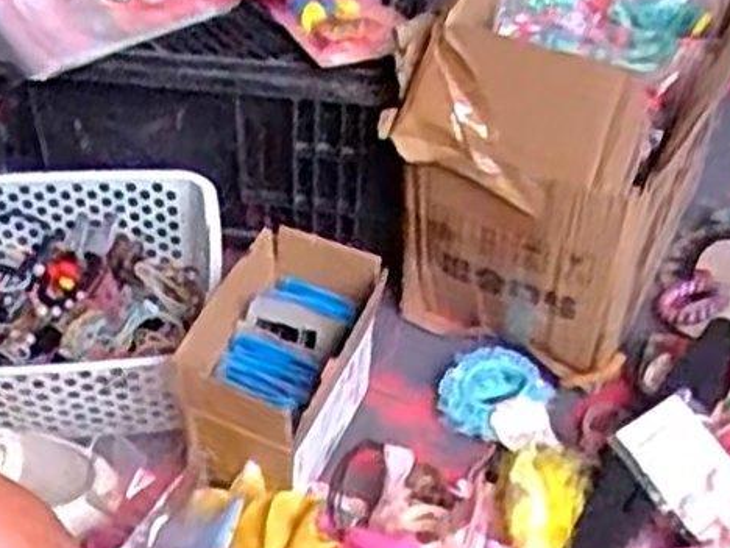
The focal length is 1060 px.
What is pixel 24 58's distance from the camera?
2.401 feet

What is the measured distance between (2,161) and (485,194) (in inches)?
15.42

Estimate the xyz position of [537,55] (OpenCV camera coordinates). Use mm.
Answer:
(101, -130, 645)

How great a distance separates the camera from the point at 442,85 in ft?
2.205

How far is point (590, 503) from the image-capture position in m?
0.691

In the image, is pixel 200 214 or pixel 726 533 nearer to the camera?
pixel 726 533

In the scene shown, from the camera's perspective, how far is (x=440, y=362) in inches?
32.45

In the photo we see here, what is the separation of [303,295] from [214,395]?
120mm

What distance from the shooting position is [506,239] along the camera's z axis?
713mm

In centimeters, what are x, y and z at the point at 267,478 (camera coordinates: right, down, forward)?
(-6.1, 12.7, 65.5)

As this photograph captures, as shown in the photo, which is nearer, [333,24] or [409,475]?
[409,475]

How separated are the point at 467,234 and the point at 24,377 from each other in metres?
0.310

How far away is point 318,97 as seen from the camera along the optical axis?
0.758m

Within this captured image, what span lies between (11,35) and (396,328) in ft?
1.201

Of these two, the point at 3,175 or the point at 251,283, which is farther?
the point at 3,175

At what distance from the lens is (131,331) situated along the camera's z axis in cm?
76.3

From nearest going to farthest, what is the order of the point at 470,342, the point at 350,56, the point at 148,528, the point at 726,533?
1. the point at 148,528
2. the point at 726,533
3. the point at 350,56
4. the point at 470,342

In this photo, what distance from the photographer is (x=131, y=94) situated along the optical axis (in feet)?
2.585

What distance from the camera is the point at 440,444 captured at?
0.783 m

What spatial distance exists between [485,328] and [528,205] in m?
0.159

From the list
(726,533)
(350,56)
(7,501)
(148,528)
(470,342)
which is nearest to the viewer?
(7,501)

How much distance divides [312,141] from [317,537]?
31.9cm

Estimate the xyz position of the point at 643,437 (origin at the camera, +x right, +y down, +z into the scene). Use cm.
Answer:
(17.8, 10.6, 70.9)
